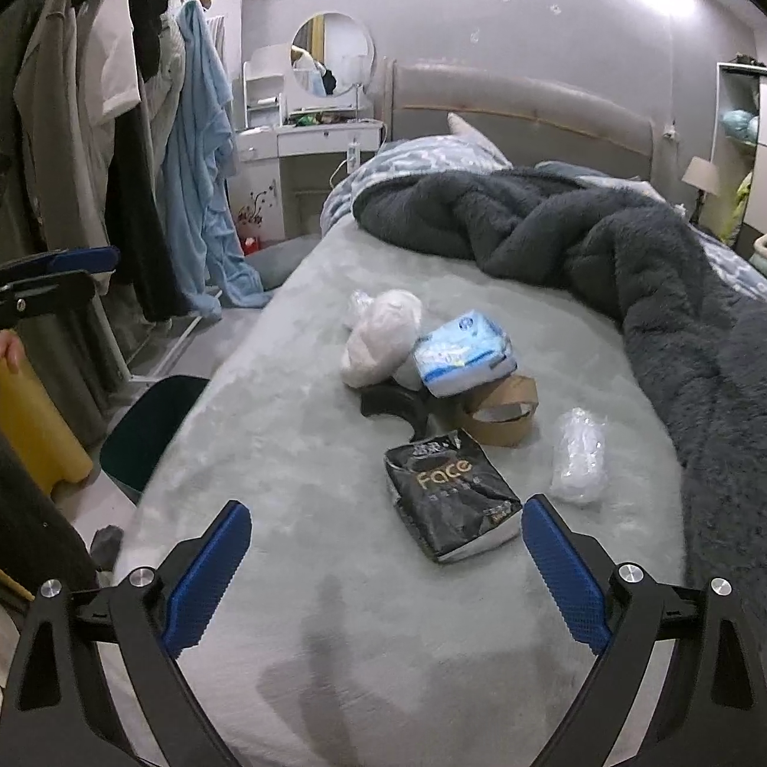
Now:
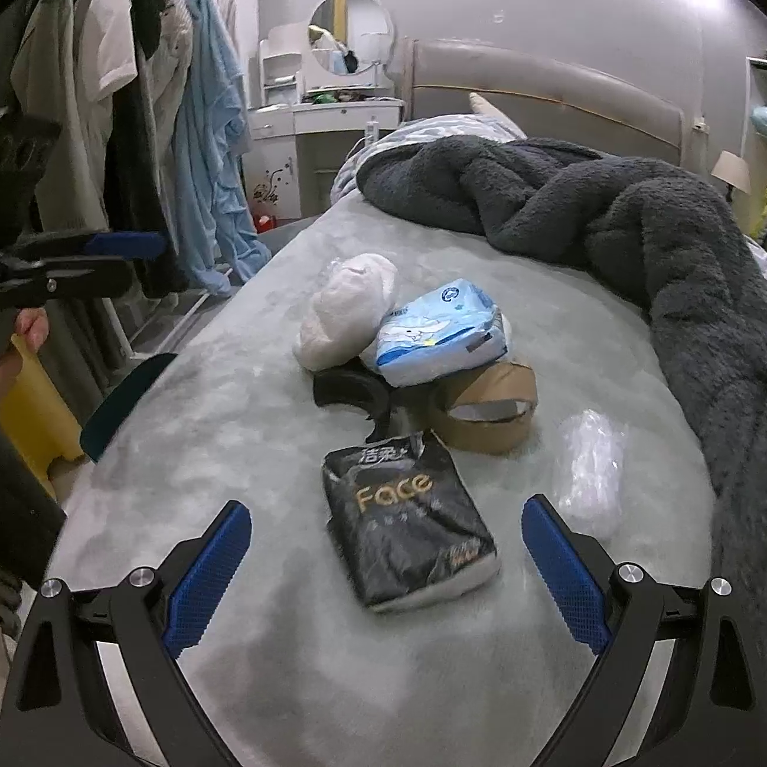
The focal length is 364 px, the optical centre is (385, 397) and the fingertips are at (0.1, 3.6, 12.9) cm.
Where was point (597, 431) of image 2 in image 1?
[584, 423]
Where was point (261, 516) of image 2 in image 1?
[337, 504]
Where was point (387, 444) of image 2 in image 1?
[432, 440]
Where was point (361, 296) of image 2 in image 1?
[401, 327]
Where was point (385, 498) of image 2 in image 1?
[439, 478]
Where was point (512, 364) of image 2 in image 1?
[520, 376]
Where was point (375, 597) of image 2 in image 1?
[444, 547]
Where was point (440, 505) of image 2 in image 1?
[480, 480]
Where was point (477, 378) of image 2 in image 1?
[496, 388]
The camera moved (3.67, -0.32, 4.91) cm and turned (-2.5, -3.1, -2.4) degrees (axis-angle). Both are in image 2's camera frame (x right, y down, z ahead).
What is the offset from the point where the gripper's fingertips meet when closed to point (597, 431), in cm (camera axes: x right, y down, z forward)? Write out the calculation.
In image 1: (584, 423)
Lens distortion: large, but it has little effect on this depth
Without the rotation = (584, 423) rotated by (2.5, 3.1, 2.4) degrees = (609, 417)
Disparity in y = 417 − 431 = -14 px
Pixels from centre = 417 − 397 = 20 px
Depth = (focal length × move down − pixels from centre × move ahead) ÷ disparity = (364 × (-0.32) − 20 × 4.91) ÷ (-14) = (-116.48 − 98.2) ÷ (-14) = -214.68 ÷ (-14) = 15.3 cm
Right of the camera ≈ 10.2 cm
Down from the camera ≈ 1.6 cm
From the fingertips = (right, down, depth) − fingertips = (10.2, 1.6, 15.3) − (0.1, 3.6, 12.9) = (10.1, -2.0, 2.4) cm
Between the fingers? no
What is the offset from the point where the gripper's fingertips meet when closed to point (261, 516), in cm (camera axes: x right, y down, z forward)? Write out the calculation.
In image 1: (337, 504)
Lens distortion: too large to triangulate
Depth ≈ 14.9 cm
Right of the camera ≈ -5.5 cm
Down from the camera ≈ 5.3 cm
From the fingertips = (right, down, depth) − fingertips = (-5.5, 5.3, 14.9) − (0.1, 3.6, 12.9) = (-5.6, 1.7, 2.0) cm
Between the fingers? no
